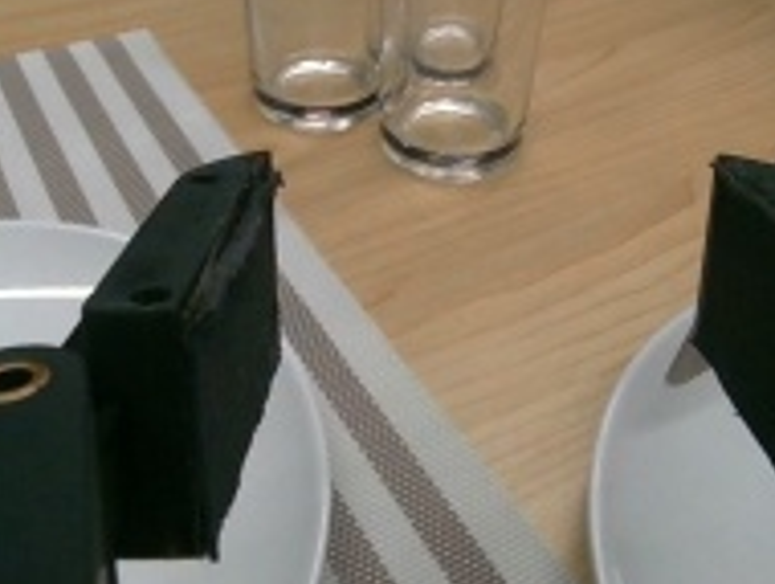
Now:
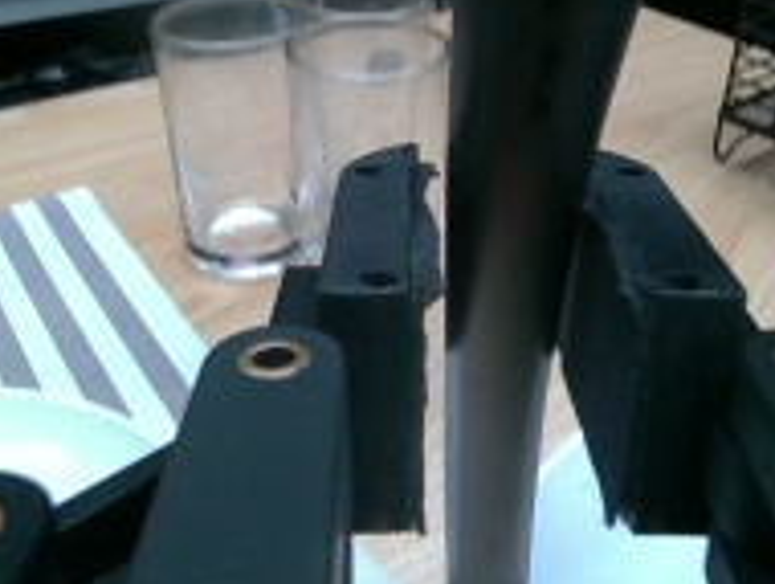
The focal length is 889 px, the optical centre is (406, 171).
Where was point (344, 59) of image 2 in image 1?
out of view
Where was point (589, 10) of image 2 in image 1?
moved
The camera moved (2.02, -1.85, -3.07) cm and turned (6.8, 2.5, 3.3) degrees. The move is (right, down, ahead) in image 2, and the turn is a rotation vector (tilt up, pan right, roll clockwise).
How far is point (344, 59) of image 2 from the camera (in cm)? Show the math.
Match in image 1: out of view, so can't triangulate
Depth by eye ≈ 37.3 cm
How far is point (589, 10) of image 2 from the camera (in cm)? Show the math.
Match in image 1: it moved, so can't triangulate
Depth by eye ≈ 7.4 cm
